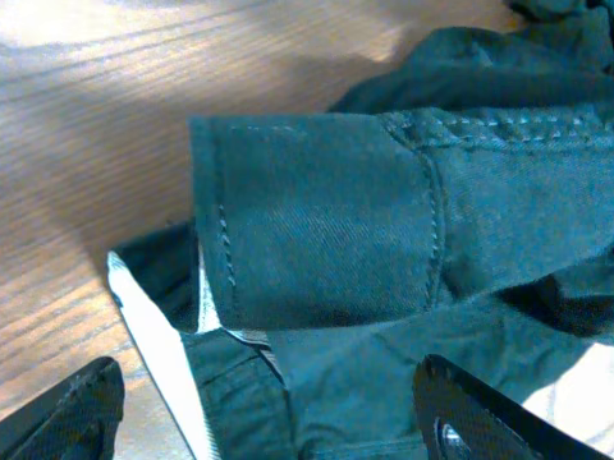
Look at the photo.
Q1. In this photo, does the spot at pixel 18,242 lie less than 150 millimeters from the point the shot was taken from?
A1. no

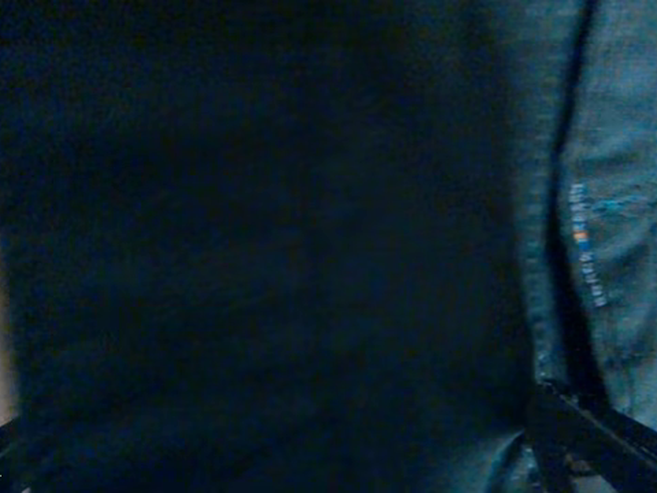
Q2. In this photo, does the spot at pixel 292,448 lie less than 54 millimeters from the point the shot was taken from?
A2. no

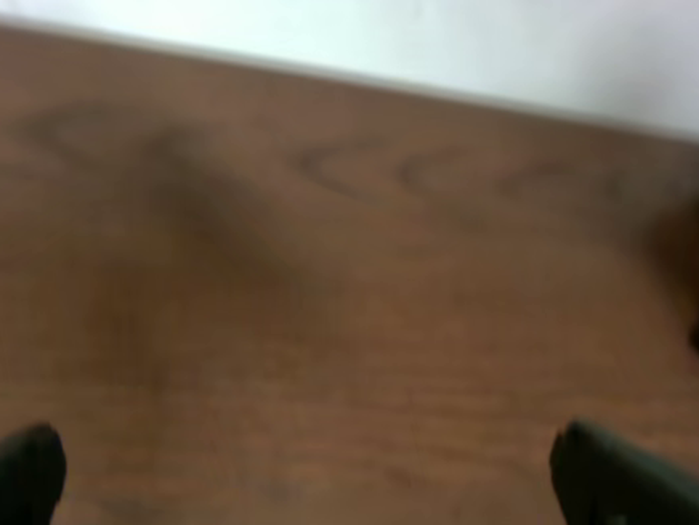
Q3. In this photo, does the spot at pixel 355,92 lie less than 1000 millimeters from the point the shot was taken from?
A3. yes

